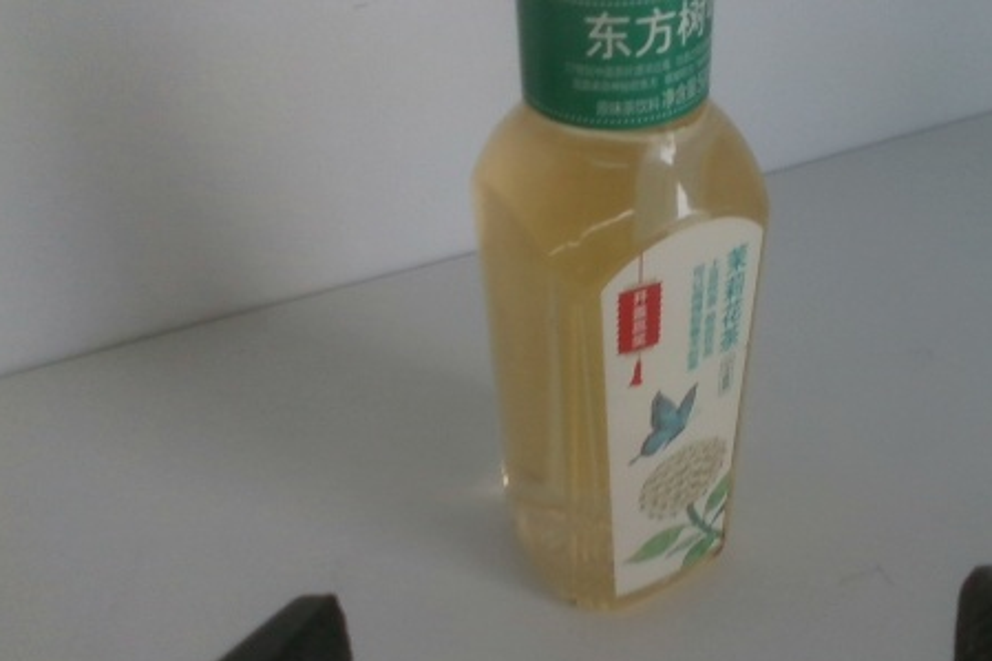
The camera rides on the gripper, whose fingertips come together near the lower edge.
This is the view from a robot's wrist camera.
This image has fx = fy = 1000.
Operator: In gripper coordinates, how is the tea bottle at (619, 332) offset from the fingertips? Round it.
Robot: 0.01 m to the left / 0.00 m up / 0.12 m forward.
